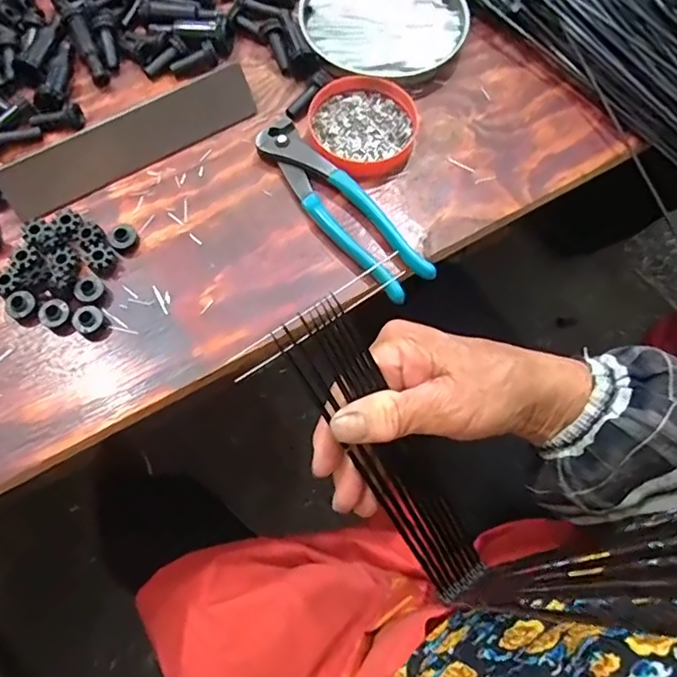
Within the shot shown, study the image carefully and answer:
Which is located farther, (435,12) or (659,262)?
(659,262)

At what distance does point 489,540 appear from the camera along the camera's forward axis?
0.451 m

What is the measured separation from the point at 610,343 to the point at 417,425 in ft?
3.450

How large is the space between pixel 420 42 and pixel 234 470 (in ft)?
1.454

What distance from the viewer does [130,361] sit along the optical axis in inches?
13.78

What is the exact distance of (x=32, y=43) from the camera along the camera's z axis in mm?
432

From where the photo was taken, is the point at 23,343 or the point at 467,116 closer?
the point at 23,343

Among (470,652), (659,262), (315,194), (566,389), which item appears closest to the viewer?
(470,652)

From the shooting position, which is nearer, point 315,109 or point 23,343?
point 23,343

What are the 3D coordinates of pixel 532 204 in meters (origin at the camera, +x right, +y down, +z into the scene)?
(0.142, -0.098, 0.408)

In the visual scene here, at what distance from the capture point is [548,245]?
4.364ft

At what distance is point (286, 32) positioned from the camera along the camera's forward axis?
44.4cm

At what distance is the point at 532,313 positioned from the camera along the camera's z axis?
1201mm

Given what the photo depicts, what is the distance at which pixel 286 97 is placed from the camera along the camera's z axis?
435 mm

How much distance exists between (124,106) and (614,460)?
1.367 ft

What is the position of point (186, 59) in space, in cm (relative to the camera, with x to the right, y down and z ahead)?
(-12.0, -22.0, 43.1)

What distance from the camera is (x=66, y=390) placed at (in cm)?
34.1

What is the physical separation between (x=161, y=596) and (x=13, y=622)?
73.1cm

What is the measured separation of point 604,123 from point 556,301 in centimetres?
87.9

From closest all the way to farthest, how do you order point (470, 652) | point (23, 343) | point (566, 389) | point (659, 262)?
point (470, 652), point (566, 389), point (23, 343), point (659, 262)

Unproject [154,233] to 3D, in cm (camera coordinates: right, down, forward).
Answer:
(-12.9, -7.4, 38.3)

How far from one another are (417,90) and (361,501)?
32.3cm

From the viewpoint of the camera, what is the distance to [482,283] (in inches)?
48.85
